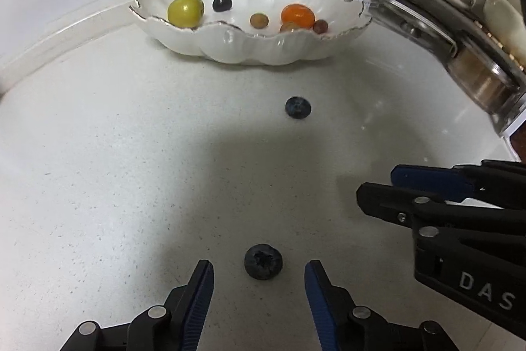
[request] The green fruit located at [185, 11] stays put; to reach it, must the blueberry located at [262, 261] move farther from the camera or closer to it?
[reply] Farther.
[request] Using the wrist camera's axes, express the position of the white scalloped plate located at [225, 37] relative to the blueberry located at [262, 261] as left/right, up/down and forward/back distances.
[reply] 2.9 cm to the left, then 16.3 cm up, then 2.2 cm forward.
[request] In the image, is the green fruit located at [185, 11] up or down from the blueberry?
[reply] Up.
